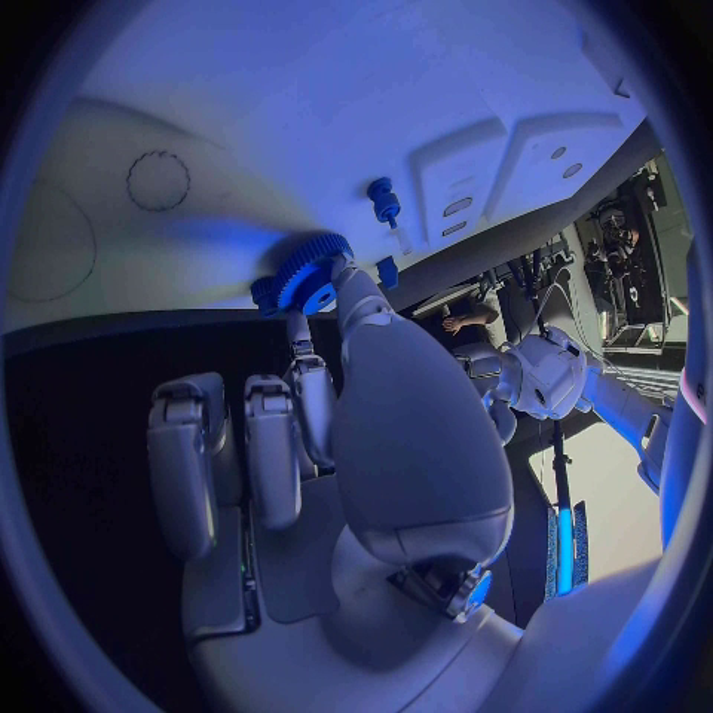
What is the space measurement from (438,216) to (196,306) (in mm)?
187

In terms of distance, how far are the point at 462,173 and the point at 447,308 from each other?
5.547 ft

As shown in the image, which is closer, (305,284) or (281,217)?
(281,217)

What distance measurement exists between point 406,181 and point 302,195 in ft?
0.195

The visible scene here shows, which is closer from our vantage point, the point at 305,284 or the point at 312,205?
the point at 312,205

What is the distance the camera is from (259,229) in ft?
0.293

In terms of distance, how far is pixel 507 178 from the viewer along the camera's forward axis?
9.4cm

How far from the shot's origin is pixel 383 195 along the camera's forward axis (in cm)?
9.2

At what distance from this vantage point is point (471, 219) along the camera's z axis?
0.145m

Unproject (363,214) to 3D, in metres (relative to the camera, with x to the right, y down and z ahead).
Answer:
(0.008, -0.072, 0.115)

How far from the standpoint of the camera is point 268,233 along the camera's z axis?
0.096 metres

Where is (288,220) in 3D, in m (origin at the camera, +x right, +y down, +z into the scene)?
(-0.033, -0.057, 0.094)

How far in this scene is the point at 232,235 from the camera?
0.083m

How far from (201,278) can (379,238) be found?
0.429 ft

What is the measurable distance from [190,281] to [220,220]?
44 mm

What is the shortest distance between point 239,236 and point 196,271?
32 millimetres

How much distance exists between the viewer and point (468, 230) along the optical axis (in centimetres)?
17.0

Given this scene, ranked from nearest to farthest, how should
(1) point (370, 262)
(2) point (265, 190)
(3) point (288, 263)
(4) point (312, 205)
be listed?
(2) point (265, 190) → (4) point (312, 205) → (3) point (288, 263) → (1) point (370, 262)

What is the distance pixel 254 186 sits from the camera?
0.065 m

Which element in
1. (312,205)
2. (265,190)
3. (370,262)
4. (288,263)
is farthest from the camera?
(370,262)

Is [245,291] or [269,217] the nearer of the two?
[269,217]

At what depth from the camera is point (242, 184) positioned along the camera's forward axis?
0.203 ft

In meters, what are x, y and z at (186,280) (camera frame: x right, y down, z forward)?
(-0.096, -0.035, 0.090)
